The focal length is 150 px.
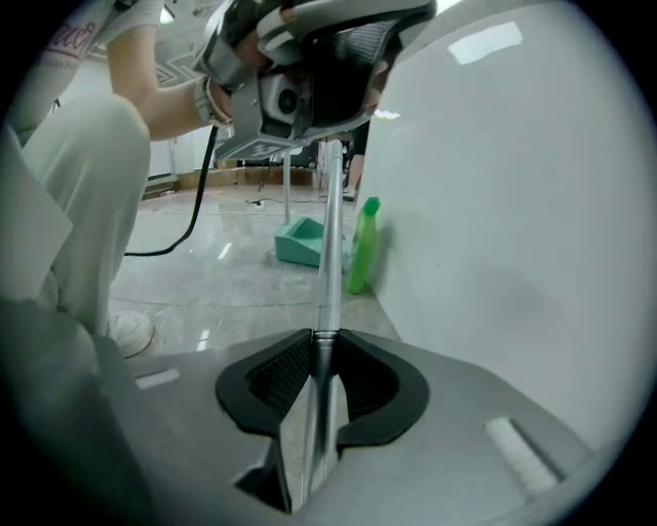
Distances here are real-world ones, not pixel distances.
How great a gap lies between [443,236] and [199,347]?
0.528 meters

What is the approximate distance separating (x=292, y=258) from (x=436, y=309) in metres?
0.473

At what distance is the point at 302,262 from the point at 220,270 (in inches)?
11.86

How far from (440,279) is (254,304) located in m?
0.429

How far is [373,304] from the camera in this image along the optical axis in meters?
0.413

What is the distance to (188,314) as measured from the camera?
31.3cm

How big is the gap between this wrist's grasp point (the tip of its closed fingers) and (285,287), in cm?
37.1

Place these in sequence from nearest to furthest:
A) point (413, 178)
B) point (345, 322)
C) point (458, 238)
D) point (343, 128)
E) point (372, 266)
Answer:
point (343, 128), point (458, 238), point (413, 178), point (345, 322), point (372, 266)

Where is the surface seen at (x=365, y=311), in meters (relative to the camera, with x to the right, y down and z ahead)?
(0.100, 0.137, 0.391)

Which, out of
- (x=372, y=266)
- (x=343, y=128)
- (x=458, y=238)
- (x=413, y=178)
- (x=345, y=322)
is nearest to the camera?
(x=343, y=128)

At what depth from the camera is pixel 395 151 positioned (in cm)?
32.7

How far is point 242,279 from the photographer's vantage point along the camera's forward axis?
462 millimetres

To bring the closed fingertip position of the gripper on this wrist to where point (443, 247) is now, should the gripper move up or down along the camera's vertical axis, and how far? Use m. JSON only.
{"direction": "up", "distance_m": 0.075}

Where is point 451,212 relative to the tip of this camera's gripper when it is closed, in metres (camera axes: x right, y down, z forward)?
(0.210, -0.131, 0.104)

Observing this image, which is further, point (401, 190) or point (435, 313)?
point (401, 190)

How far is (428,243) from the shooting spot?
0.262 meters

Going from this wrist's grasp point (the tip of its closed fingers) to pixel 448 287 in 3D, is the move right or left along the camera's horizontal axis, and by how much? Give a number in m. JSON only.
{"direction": "right", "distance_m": 0.209}

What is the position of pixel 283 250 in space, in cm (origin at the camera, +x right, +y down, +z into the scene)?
(-16.1, -3.5, 55.4)

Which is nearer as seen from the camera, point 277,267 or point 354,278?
point 354,278

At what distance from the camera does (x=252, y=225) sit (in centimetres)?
90.8

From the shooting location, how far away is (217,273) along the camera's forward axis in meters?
0.473

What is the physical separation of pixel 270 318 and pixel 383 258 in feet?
1.085

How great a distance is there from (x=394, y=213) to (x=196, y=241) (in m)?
0.905

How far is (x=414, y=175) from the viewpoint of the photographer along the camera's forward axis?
0.281 meters

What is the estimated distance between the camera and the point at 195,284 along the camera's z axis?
41.3 centimetres

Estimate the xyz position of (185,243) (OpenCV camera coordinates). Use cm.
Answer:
(-74.0, -8.1, 63.6)

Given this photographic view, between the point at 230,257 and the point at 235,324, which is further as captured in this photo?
the point at 230,257
